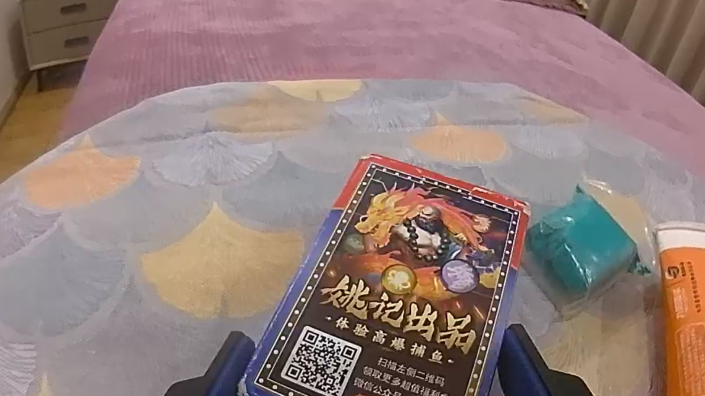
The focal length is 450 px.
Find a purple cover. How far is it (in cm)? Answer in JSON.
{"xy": [183, 31], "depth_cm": 75.4}
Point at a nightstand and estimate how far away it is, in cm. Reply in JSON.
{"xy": [66, 11], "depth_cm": 126.7}
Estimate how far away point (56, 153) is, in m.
0.180
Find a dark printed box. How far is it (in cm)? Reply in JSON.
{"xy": [376, 354], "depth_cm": 11.0}
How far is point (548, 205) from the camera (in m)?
0.221
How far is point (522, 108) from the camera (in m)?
0.292
